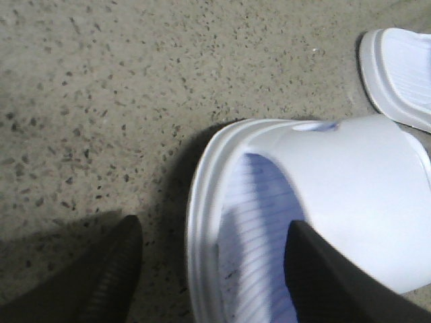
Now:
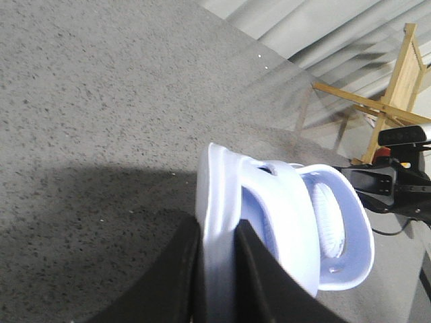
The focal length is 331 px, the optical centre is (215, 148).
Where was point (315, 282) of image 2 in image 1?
out of view
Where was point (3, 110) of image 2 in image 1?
out of view
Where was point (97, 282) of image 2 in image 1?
[259, 86]
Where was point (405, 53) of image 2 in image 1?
out of view
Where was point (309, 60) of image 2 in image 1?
out of view
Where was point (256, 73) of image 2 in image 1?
out of view
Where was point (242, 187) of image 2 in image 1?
moved
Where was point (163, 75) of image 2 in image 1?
out of view
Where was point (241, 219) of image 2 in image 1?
moved
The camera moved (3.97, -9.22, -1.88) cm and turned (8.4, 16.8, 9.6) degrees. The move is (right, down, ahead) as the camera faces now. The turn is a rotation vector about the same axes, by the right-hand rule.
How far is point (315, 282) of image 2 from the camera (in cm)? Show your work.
Match in image 1: out of view, so can't triangulate
Estimated depth: about 17.9 cm
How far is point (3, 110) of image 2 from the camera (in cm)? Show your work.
Match in image 1: out of view, so can't triangulate
Estimated depth: about 21.1 cm
